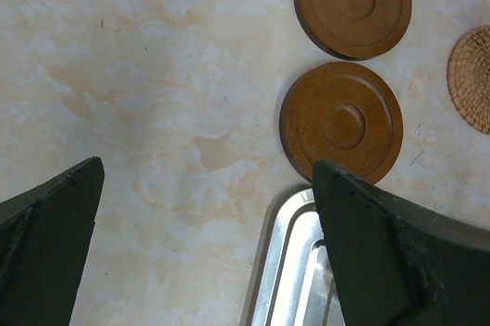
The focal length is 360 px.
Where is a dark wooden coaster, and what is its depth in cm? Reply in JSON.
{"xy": [341, 116], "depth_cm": 30.5}
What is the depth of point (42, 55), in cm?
27.0
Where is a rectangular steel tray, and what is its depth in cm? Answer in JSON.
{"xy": [291, 307], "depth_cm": 28.8}
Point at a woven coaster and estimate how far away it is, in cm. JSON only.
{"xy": [472, 59], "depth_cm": 33.7}
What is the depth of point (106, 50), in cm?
28.0
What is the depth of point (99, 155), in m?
0.272
